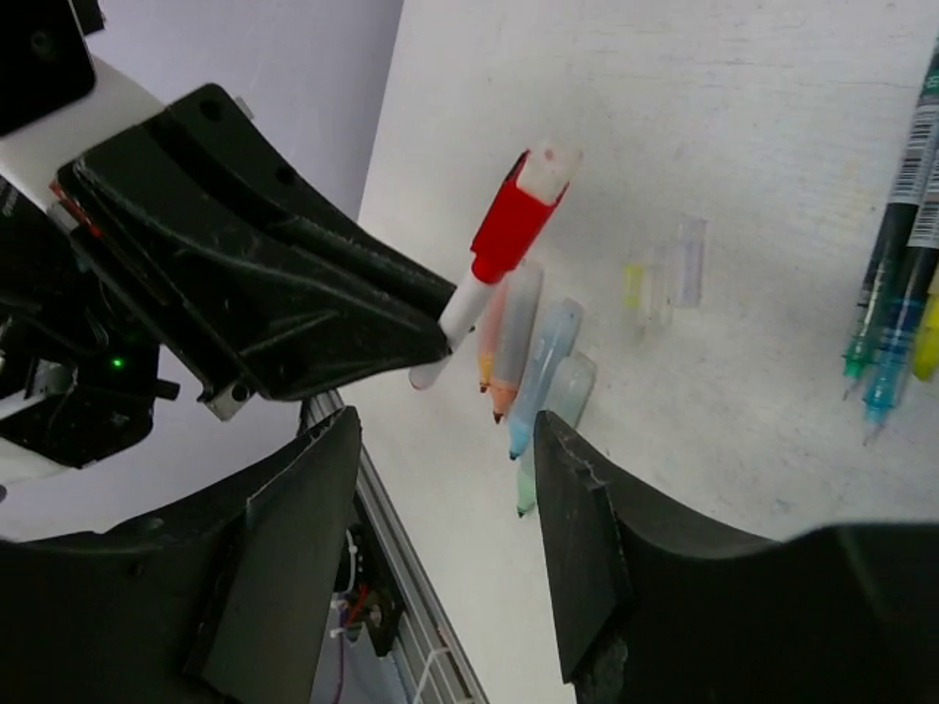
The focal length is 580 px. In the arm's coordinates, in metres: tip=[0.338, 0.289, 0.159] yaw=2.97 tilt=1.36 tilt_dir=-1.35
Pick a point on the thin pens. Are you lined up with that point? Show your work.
Thin pens: at (892, 321)
Going straight down, the gripper lands at: (780, 451)
Offset right in the image ~ 0.050 m
Offset up in the image ~ 0.036 m
Image right, in the arm's axes = (cos(yaw), sin(yaw)) = (cos(2.97), sin(2.97)) = (-0.985, 0.171)
Image up, in the arm's axes = (-sin(yaw), cos(yaw)) = (-0.171, -0.985)
Move = offset right * image right + offset up * image up = 0.050 * (-0.985, 0.171) + 0.036 * (-0.171, -0.985) = (-0.055, -0.027) m
New position = tip + move = (0.338, 0.289) + (-0.055, -0.027) = (0.283, 0.262) m
Length of the move = sqrt((-0.055)**2 + (-0.027)**2) = 0.061 m
Lined up (within 0.02 m)? 0.061 >= 0.02, so no
